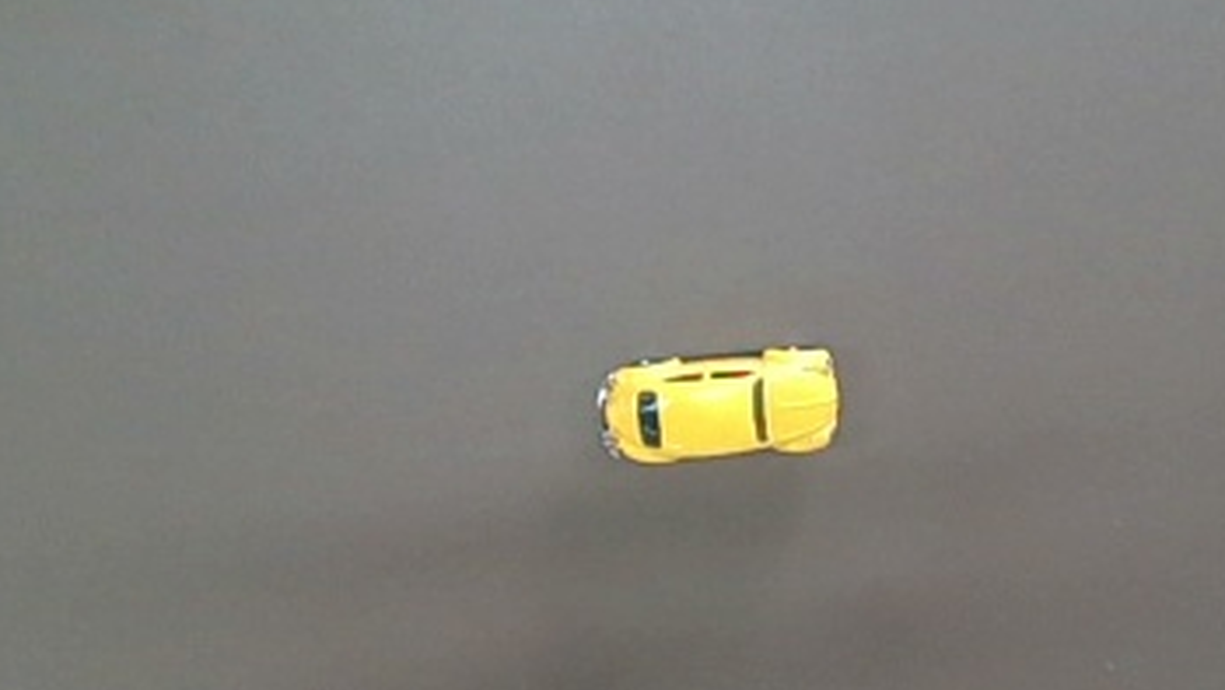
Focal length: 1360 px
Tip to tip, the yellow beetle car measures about 108 mm.
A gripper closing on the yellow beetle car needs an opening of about 45 mm.
